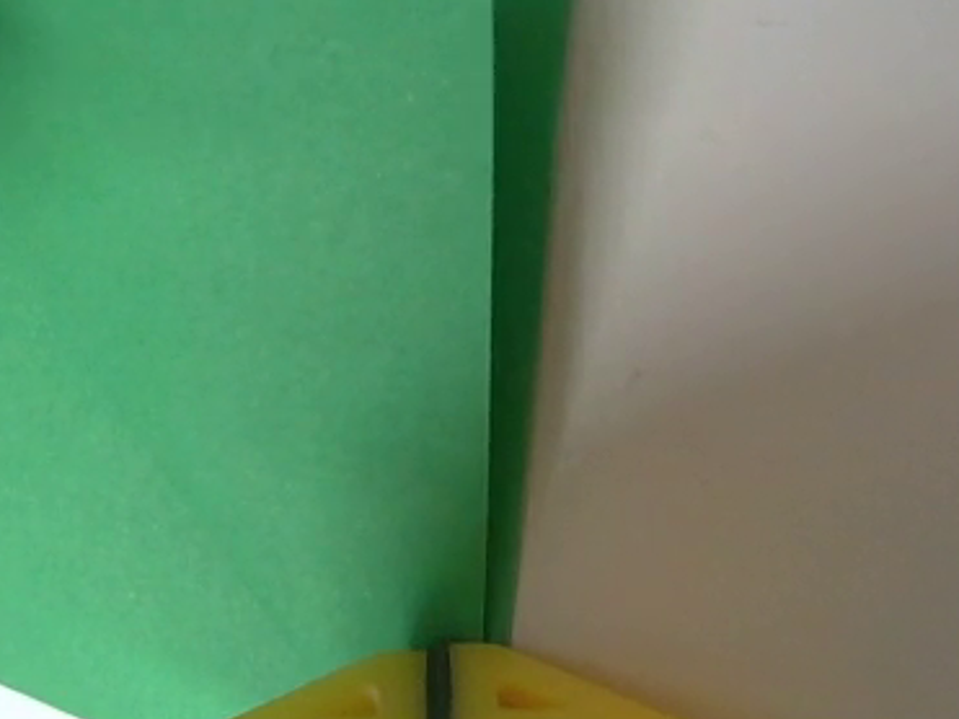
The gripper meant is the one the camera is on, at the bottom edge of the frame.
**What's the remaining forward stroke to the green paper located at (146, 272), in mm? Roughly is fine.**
19

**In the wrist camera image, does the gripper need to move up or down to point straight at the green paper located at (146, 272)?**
up

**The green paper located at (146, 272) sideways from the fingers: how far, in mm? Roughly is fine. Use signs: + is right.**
-27

